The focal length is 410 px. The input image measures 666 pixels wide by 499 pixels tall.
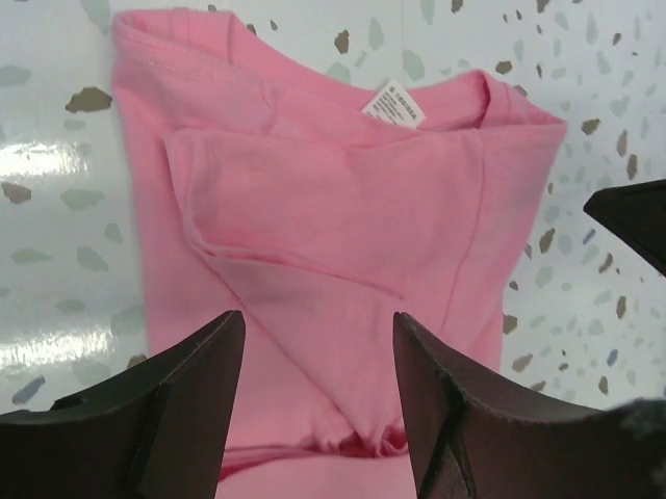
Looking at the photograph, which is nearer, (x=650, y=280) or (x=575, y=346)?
(x=575, y=346)

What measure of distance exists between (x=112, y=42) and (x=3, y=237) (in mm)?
101

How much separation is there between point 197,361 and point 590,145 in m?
0.326

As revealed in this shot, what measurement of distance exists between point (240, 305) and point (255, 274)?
2.2cm

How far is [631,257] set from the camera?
344 millimetres

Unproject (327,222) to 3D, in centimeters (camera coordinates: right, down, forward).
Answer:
(-0.7, -1.7, 23.5)

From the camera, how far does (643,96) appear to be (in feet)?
1.052

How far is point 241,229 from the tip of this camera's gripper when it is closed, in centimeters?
8.2

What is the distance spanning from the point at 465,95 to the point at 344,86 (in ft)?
0.272

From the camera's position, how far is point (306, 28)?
0.706ft

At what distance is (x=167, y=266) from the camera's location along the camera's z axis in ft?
0.675

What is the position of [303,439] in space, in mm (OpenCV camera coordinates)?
(-22, 114, 246)

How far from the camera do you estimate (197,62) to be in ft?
0.568

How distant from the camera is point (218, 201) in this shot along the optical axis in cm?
19.6

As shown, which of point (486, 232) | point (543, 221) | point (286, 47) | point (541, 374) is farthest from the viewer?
point (541, 374)

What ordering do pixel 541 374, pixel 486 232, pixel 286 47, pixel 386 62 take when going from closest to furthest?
pixel 286 47
pixel 386 62
pixel 486 232
pixel 541 374

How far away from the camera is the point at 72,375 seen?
0.197m

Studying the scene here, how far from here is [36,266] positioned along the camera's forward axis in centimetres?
18.5

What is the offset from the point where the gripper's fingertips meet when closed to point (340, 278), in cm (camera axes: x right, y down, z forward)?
(0.9, -1.0, 8.8)

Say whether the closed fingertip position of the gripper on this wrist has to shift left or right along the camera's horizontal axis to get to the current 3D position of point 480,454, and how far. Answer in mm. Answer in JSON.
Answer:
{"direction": "right", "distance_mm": 30}

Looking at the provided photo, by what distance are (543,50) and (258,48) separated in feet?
0.651

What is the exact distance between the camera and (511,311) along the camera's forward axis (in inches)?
11.83

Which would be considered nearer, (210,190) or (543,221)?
(210,190)

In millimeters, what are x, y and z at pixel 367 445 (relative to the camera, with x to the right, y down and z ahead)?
(17, 119, 249)

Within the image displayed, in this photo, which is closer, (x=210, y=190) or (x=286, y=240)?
(x=210, y=190)

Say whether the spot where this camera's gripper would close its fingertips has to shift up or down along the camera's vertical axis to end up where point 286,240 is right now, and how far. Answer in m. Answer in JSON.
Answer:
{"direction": "up", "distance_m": 0.031}

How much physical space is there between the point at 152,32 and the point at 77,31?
0.032 metres
